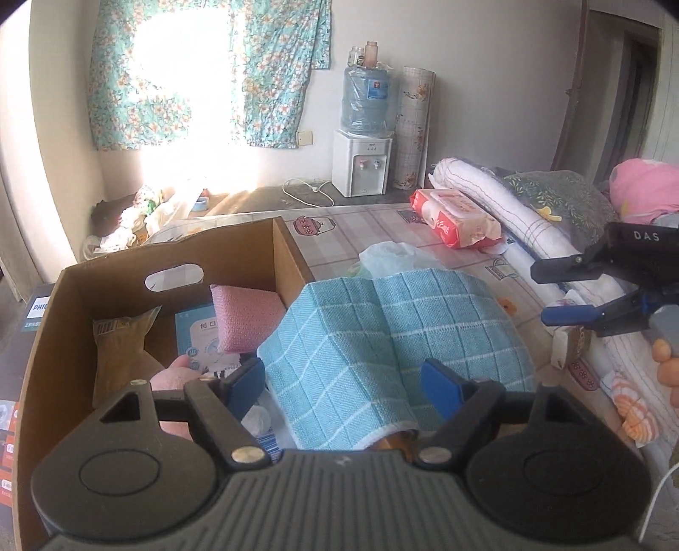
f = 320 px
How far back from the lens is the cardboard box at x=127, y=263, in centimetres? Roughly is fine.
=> 32 centimetres
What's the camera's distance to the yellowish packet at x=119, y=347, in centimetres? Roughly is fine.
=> 28 centimetres
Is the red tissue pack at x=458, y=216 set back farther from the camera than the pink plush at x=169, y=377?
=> yes
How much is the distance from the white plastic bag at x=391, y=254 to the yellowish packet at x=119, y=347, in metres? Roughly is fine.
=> 0.31 metres
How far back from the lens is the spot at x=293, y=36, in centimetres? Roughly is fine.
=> 127 centimetres
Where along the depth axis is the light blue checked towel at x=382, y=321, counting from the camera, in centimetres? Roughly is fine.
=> 25 centimetres
